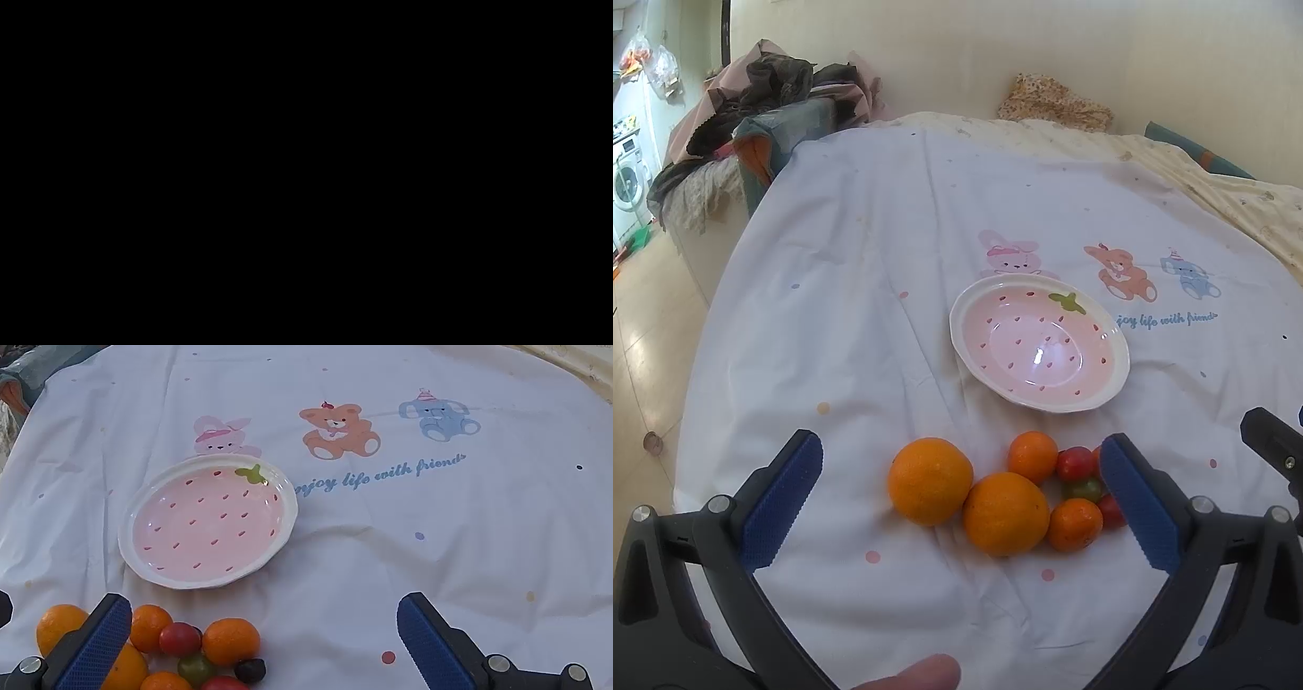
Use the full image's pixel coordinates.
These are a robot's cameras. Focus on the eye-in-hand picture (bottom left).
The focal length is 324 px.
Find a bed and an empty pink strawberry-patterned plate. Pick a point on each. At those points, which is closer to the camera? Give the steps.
Bed: pixel (461, 554), depth ≈ 26.7 cm
Empty pink strawberry-patterned plate: pixel (286, 523), depth ≈ 32.4 cm
Compare the depths: 26.7 < 32.4
Closer: bed
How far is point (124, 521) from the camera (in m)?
0.346
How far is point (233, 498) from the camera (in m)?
0.389
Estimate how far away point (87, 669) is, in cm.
7.5
